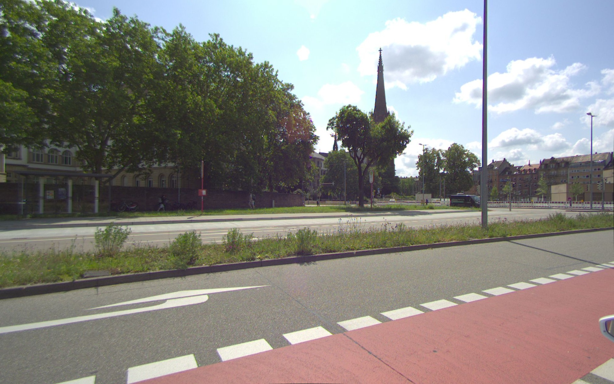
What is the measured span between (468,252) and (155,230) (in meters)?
12.2

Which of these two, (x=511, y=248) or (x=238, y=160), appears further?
(x=238, y=160)

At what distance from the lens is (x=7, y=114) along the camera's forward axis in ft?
56.9

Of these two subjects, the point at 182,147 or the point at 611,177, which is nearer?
the point at 182,147

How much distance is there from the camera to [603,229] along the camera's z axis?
543 inches

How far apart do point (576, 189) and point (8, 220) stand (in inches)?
2955

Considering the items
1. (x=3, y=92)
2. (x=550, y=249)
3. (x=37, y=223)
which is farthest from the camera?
(x=3, y=92)

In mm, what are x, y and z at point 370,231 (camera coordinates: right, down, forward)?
(1961, 1158, 10119)

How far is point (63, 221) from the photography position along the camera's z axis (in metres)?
15.5

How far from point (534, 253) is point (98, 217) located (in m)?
19.8

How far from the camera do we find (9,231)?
13.3 metres

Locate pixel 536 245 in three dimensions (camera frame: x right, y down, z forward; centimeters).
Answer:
(661, 144, 918)

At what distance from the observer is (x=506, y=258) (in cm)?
735

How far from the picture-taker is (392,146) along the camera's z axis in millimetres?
32518

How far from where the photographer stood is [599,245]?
951 cm

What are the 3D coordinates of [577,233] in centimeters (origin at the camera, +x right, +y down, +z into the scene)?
(1044, 145, 1225)

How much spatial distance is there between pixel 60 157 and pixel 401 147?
59502mm

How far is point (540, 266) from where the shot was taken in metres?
6.67

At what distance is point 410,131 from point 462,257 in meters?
28.0

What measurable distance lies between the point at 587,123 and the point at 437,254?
50.6 metres

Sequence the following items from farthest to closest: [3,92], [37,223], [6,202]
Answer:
[6,202], [3,92], [37,223]

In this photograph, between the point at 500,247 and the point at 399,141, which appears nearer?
the point at 500,247

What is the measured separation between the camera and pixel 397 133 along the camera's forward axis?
108ft
